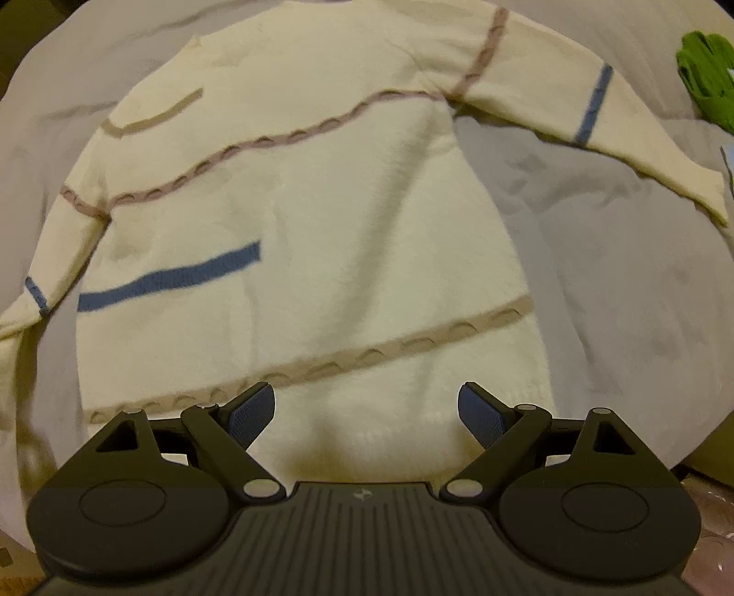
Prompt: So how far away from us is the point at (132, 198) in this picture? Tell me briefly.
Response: It's roughly 12.0 inches from the lens.

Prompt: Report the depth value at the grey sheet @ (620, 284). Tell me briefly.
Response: Looks like 10.2 inches.

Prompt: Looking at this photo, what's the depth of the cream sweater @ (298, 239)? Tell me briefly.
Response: Looks like 11.0 inches.

